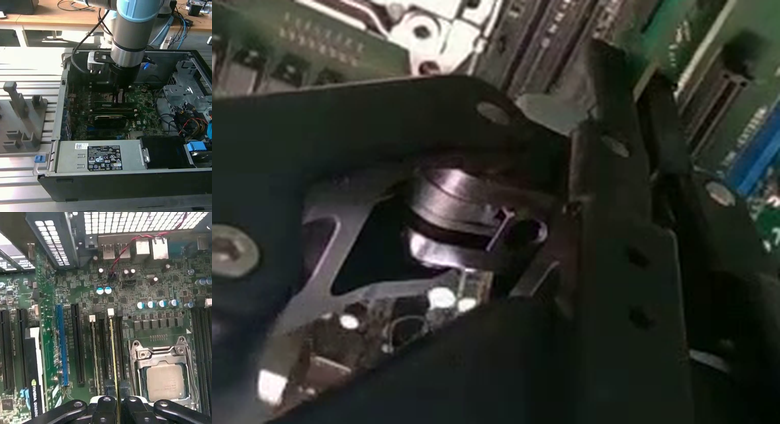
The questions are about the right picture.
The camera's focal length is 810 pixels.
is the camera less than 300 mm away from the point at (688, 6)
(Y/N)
Y
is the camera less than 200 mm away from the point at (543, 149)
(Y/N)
Y
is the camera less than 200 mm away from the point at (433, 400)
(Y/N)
Y
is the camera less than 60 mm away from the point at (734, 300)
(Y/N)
N
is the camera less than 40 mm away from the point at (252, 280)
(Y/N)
N
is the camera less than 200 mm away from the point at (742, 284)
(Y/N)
Y
